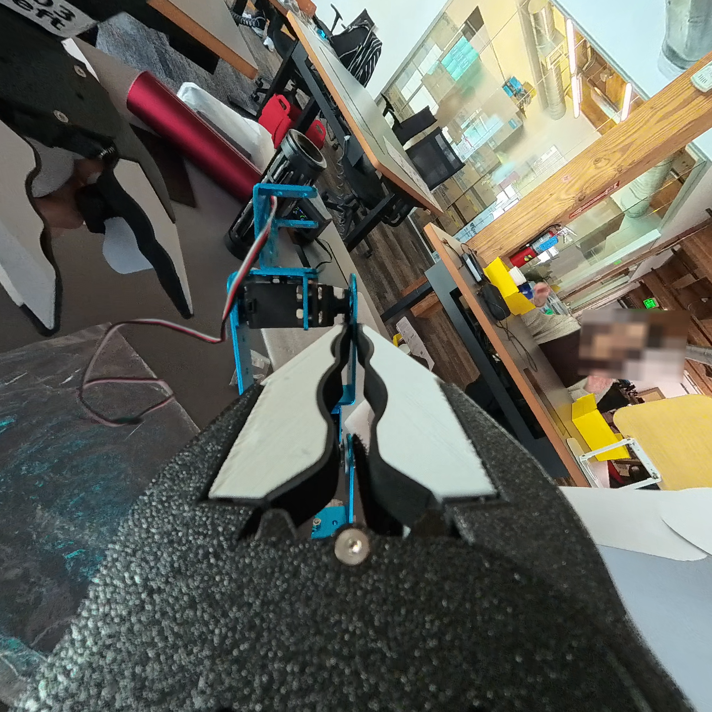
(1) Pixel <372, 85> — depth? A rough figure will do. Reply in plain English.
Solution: The depth is 15 ft.
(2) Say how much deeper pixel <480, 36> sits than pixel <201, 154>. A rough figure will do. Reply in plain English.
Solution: Pixel <480, 36> is farther by 11 ft.
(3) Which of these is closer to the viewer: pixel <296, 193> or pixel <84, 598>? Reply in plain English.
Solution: Pixel <296, 193>, by the look of it.
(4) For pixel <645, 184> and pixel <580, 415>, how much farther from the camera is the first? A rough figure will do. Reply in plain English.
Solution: My estimate is 7 ft.
